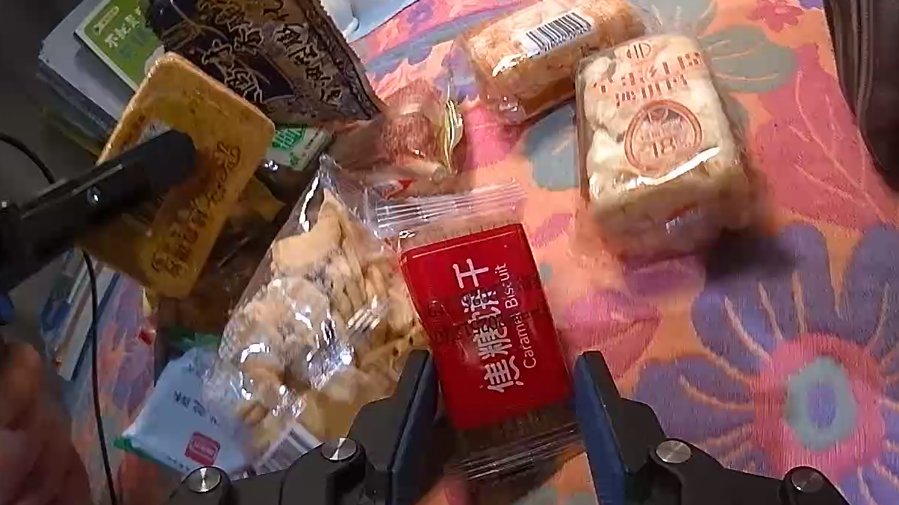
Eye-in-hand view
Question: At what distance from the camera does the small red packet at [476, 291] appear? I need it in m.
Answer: Depth: 0.122 metres.

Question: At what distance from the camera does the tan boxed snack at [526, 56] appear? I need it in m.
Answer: Depth: 0.180 metres.

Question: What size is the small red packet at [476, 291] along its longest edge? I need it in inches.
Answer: Estimated 2.1 inches.

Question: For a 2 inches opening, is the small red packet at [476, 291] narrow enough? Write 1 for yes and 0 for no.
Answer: 1

